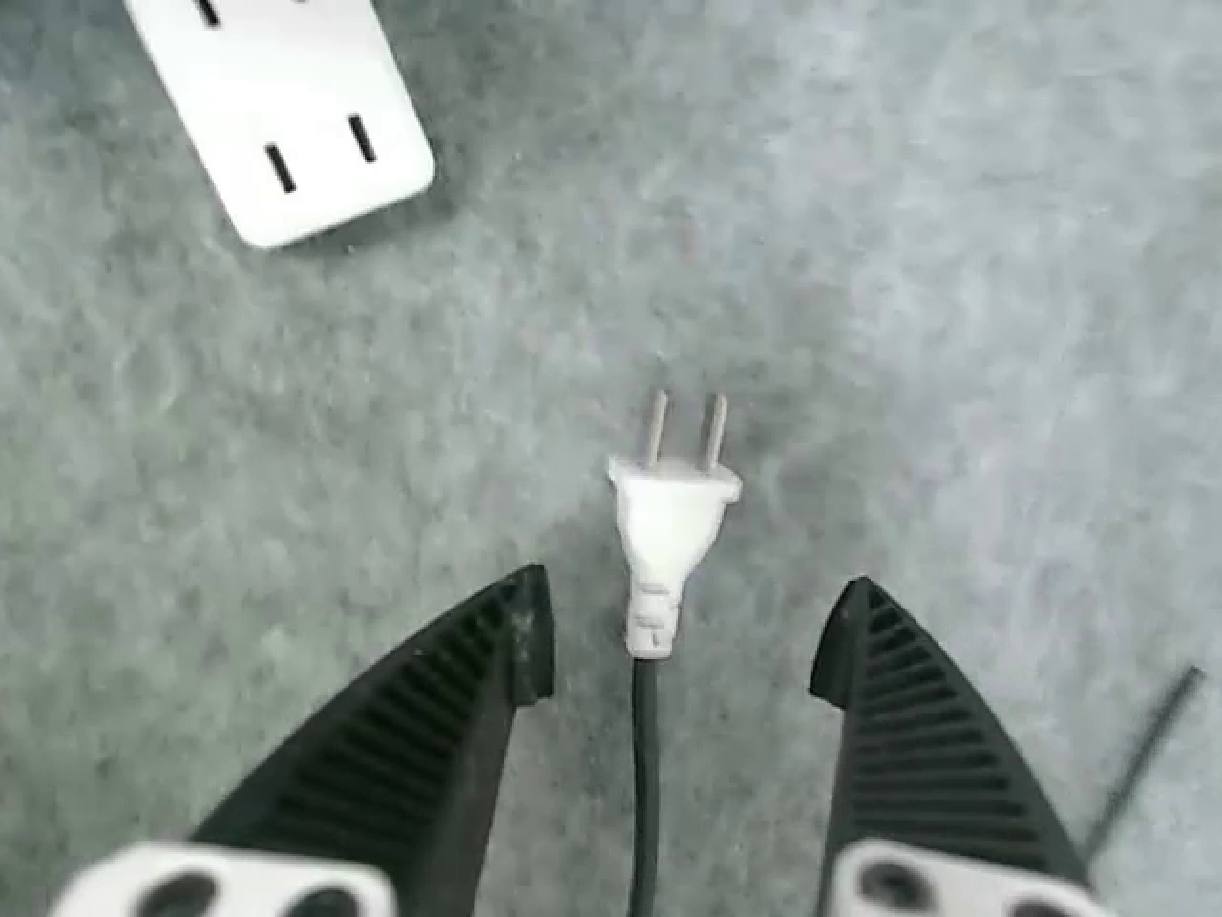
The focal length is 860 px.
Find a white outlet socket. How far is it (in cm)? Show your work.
Position in the image: (287, 113)
Opposite edges: (188, 131), (389, 49)
Size in the image = sqrt((389 - 188)^2 + (131 - 49)^2) = 217 px
True size ≈ 2.9 cm
Distance from the camera = focal length * true size / size in the image = 860 * 2.9 / 217 = 11.5 cm
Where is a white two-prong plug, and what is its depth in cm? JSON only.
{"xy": [671, 514], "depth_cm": 13.8}
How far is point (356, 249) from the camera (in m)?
0.143
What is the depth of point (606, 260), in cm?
15.8
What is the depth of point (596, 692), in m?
0.177
